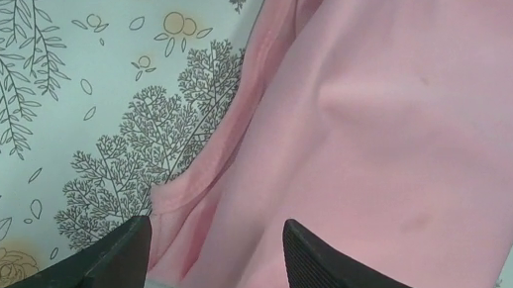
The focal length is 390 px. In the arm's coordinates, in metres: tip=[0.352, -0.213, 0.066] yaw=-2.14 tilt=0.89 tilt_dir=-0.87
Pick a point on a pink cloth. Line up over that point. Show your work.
Pink cloth: at (381, 124)
Where the gripper would land: (186, 214)
Error right in the image ≈ 0.089 m
Error up in the image ≈ 0.044 m
Image right, in the arm's axes = (cos(yaw), sin(yaw)) = (cos(-2.14), sin(-2.14)) = (-0.539, -0.842)
Image up, in the arm's axes = (-sin(yaw), cos(yaw)) = (0.842, -0.539)
Move = error right × image right + error up × image up = 0.089 × (-0.539, -0.842) + 0.044 × (0.842, -0.539) = (-0.011, -0.099) m
New position = tip + move = (0.352, -0.213) + (-0.011, -0.099) = (0.341, -0.312) m
Distance to move = √((-0.011)² + (-0.099)²) = 0.100 m
Already lined up (within 0.02 m)? 0.100 ≥ 0.02, so no
